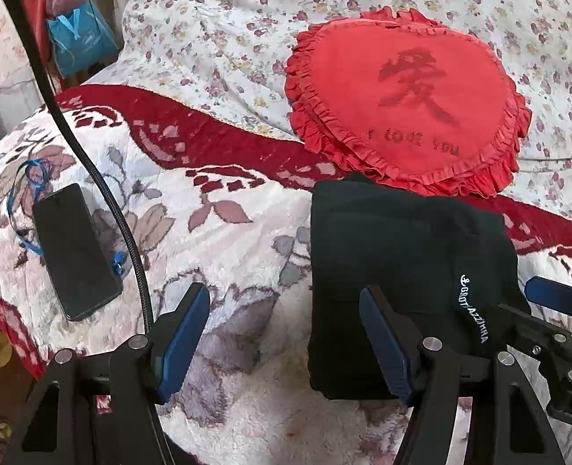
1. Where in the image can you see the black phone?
(76, 251)
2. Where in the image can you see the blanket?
(243, 244)
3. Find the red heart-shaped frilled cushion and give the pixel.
(412, 106)
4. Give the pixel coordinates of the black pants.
(403, 271)
